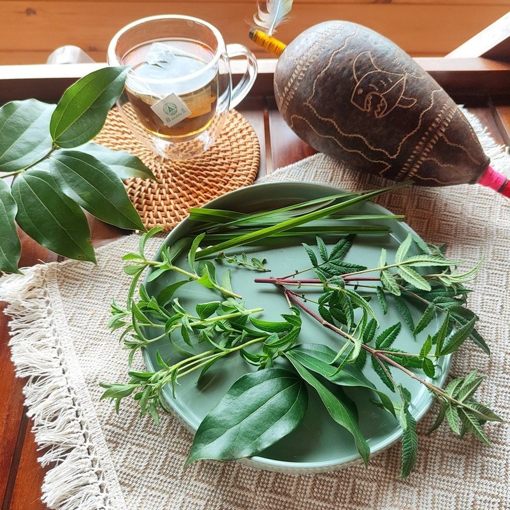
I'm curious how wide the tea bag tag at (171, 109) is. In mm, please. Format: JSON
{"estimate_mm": 28}
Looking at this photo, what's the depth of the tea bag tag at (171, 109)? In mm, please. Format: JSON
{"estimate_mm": 615}
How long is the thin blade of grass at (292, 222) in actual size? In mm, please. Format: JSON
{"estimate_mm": 172}
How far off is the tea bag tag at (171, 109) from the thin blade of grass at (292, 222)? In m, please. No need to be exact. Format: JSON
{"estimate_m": 0.14}
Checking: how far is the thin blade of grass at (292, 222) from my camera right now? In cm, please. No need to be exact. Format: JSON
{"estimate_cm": 59}
